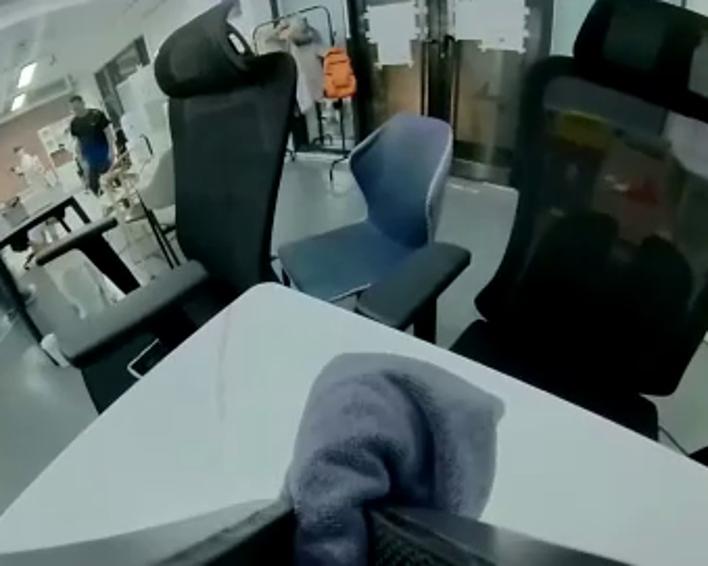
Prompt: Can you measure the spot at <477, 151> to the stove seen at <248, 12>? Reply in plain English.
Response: This photo doesn't show any stove.

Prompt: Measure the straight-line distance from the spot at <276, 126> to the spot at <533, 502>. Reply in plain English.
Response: Around 24.3 in.

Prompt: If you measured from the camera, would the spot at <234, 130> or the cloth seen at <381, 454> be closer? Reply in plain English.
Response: The cloth seen at <381, 454> is in front.

